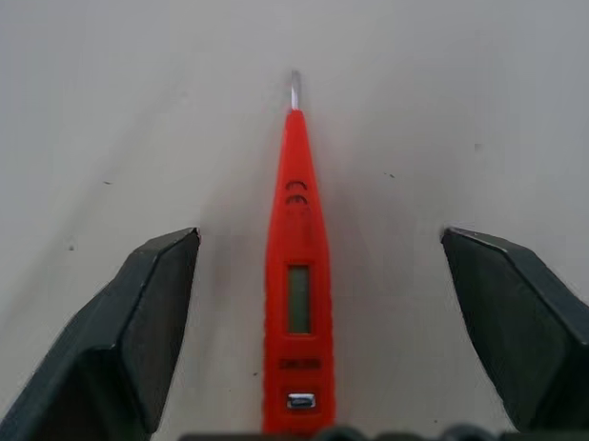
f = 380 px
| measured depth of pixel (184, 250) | 8.9 cm |
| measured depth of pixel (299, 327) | 9.2 cm |
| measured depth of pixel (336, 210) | 11.2 cm |
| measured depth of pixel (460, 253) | 9.1 cm |
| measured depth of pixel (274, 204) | 10.9 cm |
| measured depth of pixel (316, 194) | 11.0 cm |
